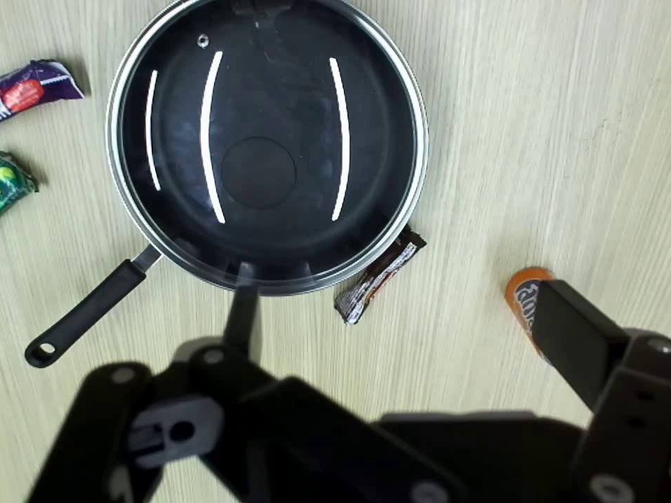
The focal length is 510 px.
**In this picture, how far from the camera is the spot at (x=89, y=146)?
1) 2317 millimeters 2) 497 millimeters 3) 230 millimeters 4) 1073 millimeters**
2) 497 millimeters

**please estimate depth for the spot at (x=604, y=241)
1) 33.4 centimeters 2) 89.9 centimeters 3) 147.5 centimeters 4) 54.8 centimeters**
4) 54.8 centimeters

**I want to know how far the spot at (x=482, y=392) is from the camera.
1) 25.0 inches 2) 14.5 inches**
1) 25.0 inches

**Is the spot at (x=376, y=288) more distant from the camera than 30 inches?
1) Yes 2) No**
2) No

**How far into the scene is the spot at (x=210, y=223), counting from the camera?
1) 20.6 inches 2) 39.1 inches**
1) 20.6 inches

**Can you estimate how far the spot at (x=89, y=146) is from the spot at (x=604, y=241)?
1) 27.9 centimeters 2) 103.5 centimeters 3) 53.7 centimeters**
3) 53.7 centimeters

